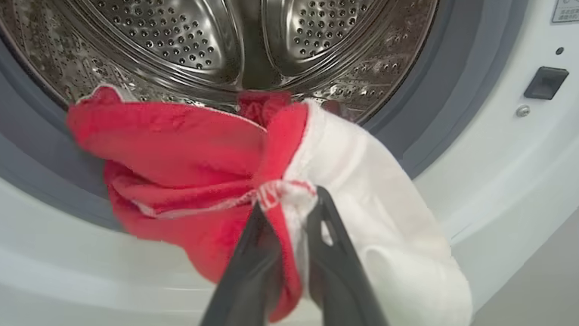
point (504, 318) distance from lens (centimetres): 60
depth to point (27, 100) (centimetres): 24
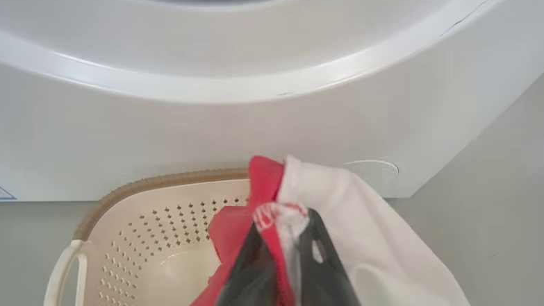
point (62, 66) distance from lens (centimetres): 25
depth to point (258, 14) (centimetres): 23
